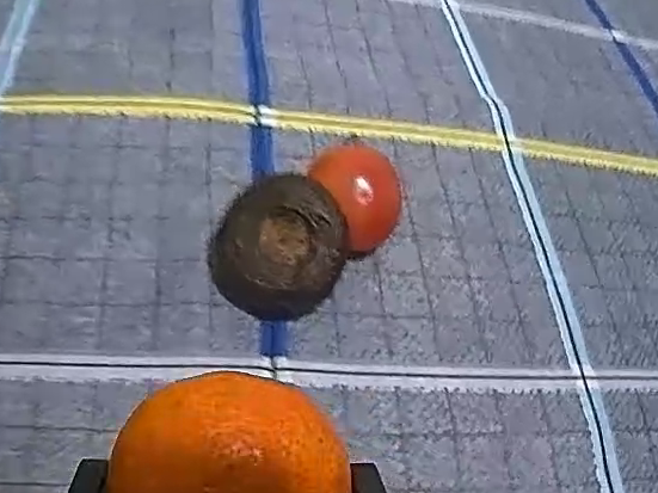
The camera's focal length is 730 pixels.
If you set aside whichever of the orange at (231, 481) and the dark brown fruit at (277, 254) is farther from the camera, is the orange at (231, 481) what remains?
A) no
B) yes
B
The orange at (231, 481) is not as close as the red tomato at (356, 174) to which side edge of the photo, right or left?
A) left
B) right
B
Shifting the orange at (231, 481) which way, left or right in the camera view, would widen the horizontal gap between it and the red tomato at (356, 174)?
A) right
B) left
B
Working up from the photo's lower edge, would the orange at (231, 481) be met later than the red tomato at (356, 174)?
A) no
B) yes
A
